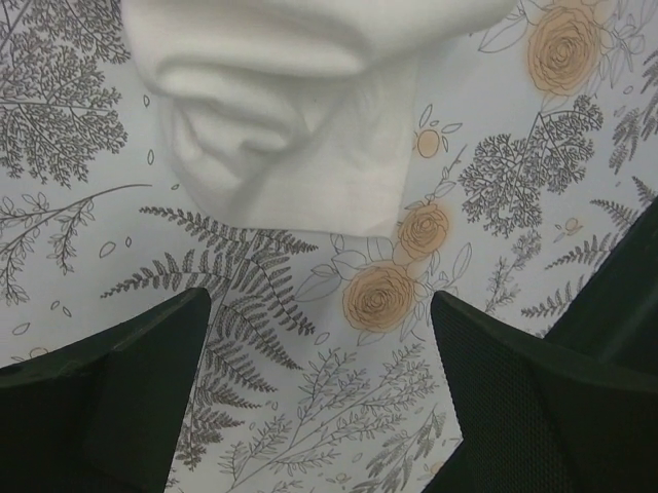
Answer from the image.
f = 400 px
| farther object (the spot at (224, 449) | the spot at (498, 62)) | the spot at (224, 449) |
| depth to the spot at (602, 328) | 25.6 centimeters |
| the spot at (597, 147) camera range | 20.9 centimeters |
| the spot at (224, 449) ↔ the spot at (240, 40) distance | 19.9 centimeters |
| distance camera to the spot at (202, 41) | 11.3 centimeters |
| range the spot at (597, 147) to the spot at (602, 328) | 11.9 centimeters |
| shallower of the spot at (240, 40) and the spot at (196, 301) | the spot at (240, 40) |
